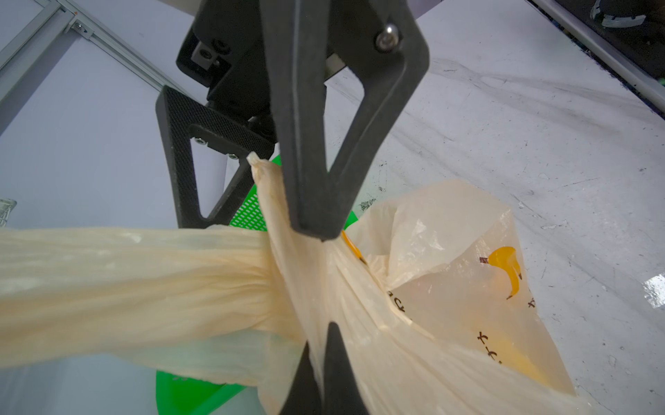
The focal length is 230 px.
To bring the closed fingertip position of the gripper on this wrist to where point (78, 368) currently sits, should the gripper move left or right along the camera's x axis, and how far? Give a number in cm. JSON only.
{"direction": "left", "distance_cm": 34.6}

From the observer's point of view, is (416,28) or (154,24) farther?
(154,24)

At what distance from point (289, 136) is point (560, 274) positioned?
0.319 metres

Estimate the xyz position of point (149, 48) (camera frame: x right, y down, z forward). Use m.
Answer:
(-0.403, -0.333, 0.530)

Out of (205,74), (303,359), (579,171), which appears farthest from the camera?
(579,171)

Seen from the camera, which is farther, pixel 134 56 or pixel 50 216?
pixel 134 56

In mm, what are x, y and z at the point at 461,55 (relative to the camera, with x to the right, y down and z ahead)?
(231, -239, 399)

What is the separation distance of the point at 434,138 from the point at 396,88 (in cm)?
32.9

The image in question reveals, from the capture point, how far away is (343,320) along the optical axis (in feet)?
0.293

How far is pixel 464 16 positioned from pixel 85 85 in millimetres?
728

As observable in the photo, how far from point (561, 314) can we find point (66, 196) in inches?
26.58

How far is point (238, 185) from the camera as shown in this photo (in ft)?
0.444

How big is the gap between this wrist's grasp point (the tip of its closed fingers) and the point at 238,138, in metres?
0.112

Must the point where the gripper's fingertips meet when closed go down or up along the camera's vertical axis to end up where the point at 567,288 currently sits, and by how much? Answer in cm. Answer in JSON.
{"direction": "down", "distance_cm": 2.7}

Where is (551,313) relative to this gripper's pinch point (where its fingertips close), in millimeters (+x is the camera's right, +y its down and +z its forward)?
(224, 51, 138)

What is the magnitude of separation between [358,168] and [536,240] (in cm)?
29.3

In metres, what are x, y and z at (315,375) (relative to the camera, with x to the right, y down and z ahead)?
(-0.003, 0.046, 0.068)

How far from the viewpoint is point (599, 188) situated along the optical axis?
24.7 cm

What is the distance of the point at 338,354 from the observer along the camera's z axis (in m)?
0.076

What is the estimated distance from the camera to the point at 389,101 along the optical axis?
7.9cm

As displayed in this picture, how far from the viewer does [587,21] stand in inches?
12.14

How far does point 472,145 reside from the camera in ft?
1.092

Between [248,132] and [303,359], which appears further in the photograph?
[248,132]

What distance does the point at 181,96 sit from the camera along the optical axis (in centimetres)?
12.2

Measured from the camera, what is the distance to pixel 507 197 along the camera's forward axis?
0.287m

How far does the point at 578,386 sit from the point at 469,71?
0.394 meters

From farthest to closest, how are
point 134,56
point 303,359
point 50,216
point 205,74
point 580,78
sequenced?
point 134,56, point 50,216, point 580,78, point 205,74, point 303,359
